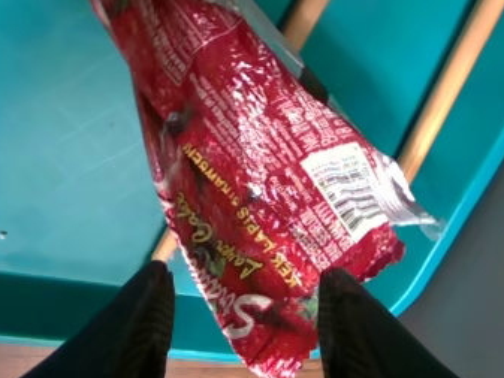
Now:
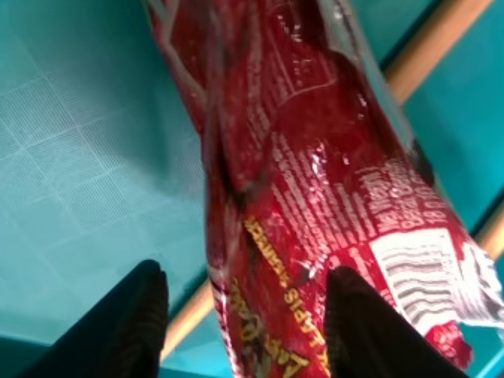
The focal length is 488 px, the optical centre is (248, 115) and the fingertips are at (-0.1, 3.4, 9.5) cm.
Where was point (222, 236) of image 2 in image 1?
[161, 158]
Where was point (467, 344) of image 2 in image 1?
[400, 241]
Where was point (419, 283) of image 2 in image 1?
[348, 192]
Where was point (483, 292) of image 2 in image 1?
[399, 193]
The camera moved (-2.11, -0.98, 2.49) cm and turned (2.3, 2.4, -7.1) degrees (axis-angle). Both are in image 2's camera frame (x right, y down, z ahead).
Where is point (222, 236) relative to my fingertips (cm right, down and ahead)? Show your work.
In image 1: (161, 158)
Lens distortion: small
Without the rotation = (161, 158) rotated by (-2.3, -2.4, 7.1) degrees = (133, 166)
Shift in x = 133 - 222 = -89 px
Pixels from centre = 133 - 248 = -115 px
Depth = (focal length × move right - pixels from centre × move ahead) / shift = (488 × (-2.11) - (-115) × 2.49) / (-89) = (-1029.68 - (-286.35)) / (-89) = -743.33 / (-89) = 8.4 cm
Right of the camera = (x - centre x) × depth / focal length = (222 - 248) × 8.4 / 488 = -0.4 cm
Down from the camera = (y - centre y) × depth / focal length = (236 - 115) × 8.4 / 488 = 2.1 cm
Offset = (right, down, depth) - fingertips = (-0.4, 2.1, 8.4) - (-0.1, 3.4, 9.5) = (-0.3, -1.3, -1.1) cm
Between the fingers? maybe
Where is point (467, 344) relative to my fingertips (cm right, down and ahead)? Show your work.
In image 1: (400, 241)
Lens distortion: small
Without the rotation = (400, 241) rotated by (-2.3, -2.4, 7.1) degrees = (362, 277)
Shift in x = 362 - 467 = -105 px
Pixels from centre = 362 - 248 = 114 px
Depth = (focal length × move right - pixels from centre × move ahead) / shift = (488 × (-2.11) - 114 × 2.49) / (-105) = (-1029.68 - 283.86) / (-105) = -1313.54 / (-105) = 12.5 cm
Right of the camera = (x - centre x) × depth / focal length = (467 - 248) × 12.5 / 488 = 5.6 cm
Down from the camera = (y - centre y) × depth / focal length = (344 - 115) × 12.5 / 488 = 5.9 cm
Offset = (right, down, depth) - fingertips = (5.6, 5.9, 12.5) - (-0.1, 3.4, 9.5) = (5.7, 2.5, 3.0) cm
Between the fingers? no
